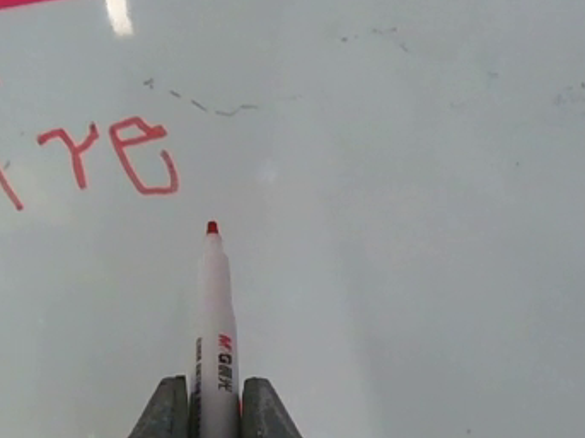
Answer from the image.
The z-distance from the camera to the point at 560,377 is 34.9 cm.
The z-distance from the camera to the point at 265,58 is 27.8 cm.
The z-distance from the camera to the point at 440,48 is 28.0 cm.
The z-distance from the camera to the point at 461,319 is 33.2 cm.
The z-distance from the camera to the point at 41,96 is 27.9 cm.
The z-distance from the camera to the point at 4,225 is 29.9 cm.
